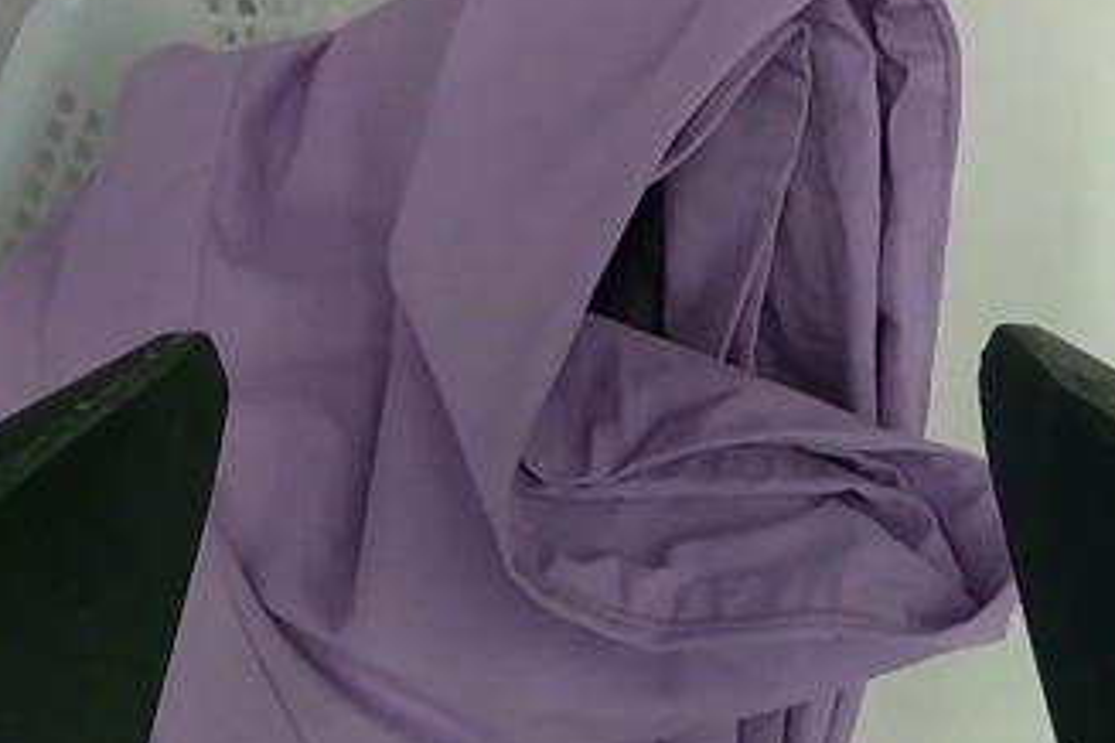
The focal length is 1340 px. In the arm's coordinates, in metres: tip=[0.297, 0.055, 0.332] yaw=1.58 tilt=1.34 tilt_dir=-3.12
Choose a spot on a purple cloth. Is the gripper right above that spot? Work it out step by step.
Purple cloth: pixel (557, 581)
Where the gripper would land: (642, 585)
Gap right in the image: about -0.016 m
Gap up in the image: about 0.000 m
Image right, in the arm's axes = (cos(yaw), sin(yaw)) = (cos(1.58), sin(1.58)) = (-0.009, 1.000)
Image up, in the arm's axes = (-sin(yaw), cos(yaw)) = (-1.000, -0.009)
Move = gap right * image right + gap up * image up = -0.016 * (-0.009, 1.000) + 0.000 * (-1.000, -0.009) = (0.000, -0.016) m
New position = tip + move = (0.297, 0.055) + (0.000, -0.016) = (0.297, 0.039) m
Length of the move = sqrt(0.000^2 + (-0.016)^2) = 0.016 m
Lined up (within 0.02 m)? 0.016 < 0.02, so yes
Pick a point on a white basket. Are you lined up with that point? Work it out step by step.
White basket: pixel (134, 1)
Where the gripper would land: (642, 585)
Gap right in the image: about -0.167 m
Gap up in the image: about 0.203 m
Image right, in the arm's axes = (cos(yaw), sin(yaw)) = (cos(1.58), sin(1.58)) = (-0.009, 1.000)
Image up, in the arm's axes = (-sin(yaw), cos(yaw)) = (-1.000, -0.009)
Move = gap right * image right + gap up * image up = -0.167 * (-0.009, 1.000) + 0.203 * (-1.000, -0.009) = (-0.201, -0.169) m
New position = tip + move = (0.297, 0.055) + (-0.201, -0.169) = (0.096, -0.114) m
Length of the move = sqrt((-0.201)^2 + (-0.169)^2) = 0.263 m
Lined up (within 0.02 m)? 0.263 >= 0.02, so no
